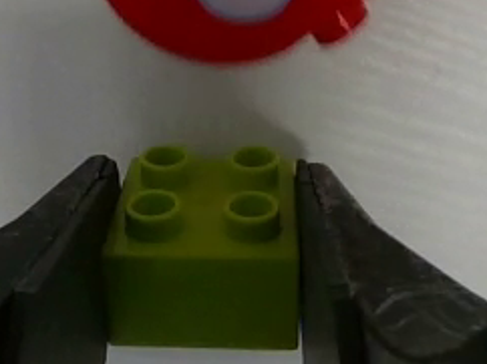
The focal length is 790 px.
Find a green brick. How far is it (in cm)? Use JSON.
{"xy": [202, 282], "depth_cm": 12.4}
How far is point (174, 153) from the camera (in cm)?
14.6
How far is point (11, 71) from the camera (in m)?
0.152
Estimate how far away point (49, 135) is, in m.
0.157
